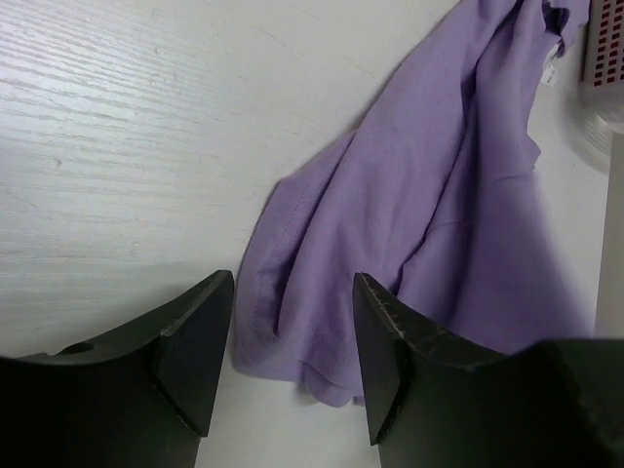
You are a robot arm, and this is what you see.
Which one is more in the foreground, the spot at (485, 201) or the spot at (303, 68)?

the spot at (303, 68)

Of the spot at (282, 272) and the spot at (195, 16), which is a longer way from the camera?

the spot at (282, 272)

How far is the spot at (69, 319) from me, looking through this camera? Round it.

approximately 14 centimetres

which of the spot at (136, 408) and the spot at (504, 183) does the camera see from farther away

the spot at (504, 183)

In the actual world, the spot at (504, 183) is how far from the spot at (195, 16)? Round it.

approximately 22 centimetres

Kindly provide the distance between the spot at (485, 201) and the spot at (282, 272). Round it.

approximately 16 centimetres

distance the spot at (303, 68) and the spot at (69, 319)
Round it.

approximately 16 centimetres

